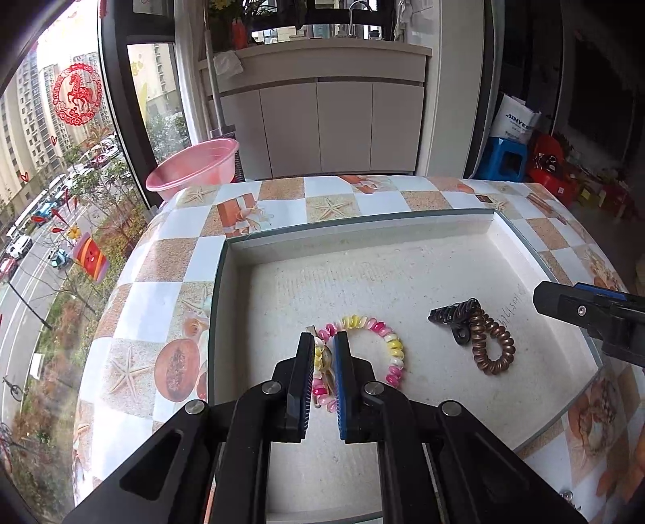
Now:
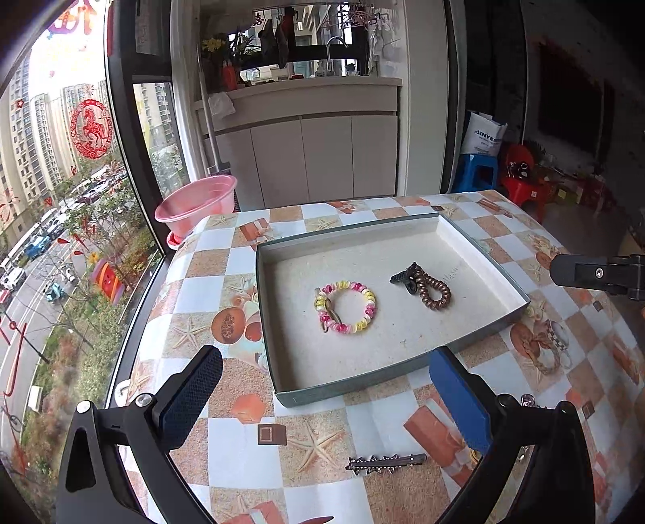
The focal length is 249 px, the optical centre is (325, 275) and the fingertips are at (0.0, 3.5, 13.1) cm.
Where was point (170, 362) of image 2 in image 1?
[107, 413]
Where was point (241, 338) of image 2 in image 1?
[191, 396]
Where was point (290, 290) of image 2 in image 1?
[273, 315]
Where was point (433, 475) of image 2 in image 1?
out of view
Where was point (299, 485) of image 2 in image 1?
out of view
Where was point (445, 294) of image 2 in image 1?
[507, 351]
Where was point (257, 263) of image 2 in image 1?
[220, 277]
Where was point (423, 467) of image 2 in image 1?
out of view
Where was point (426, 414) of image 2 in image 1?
out of view
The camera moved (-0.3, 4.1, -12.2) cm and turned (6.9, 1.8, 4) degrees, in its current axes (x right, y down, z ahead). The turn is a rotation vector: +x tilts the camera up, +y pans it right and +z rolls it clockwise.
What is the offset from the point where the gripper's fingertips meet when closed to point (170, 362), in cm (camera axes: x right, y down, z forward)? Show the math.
Match in image 1: (107, 413)
Lens distortion: too large to triangulate
Depth by eye ≈ 22.0 cm
Right of the camera ≈ -16.8 cm
Down from the camera ≈ 9.4 cm
From the fingertips = (right, down, depth) - fingertips = (-16.8, 9.4, 22.0) - (0.0, 3.5, 13.1) = (-16.8, 5.9, 8.9) cm
Between the fingers? no
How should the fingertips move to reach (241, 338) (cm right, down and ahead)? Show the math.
Match in image 1: (191, 396)
Lens distortion: too large to triangulate
Depth by eye ≈ 25.1 cm
Right of the camera ≈ -9.0 cm
Down from the camera ≈ 6.8 cm
From the fingertips = (right, down, depth) - fingertips = (-9.0, 6.8, 25.1) - (0.0, 3.5, 13.1) = (-9.0, 3.3, 12.0) cm
Between the fingers? no
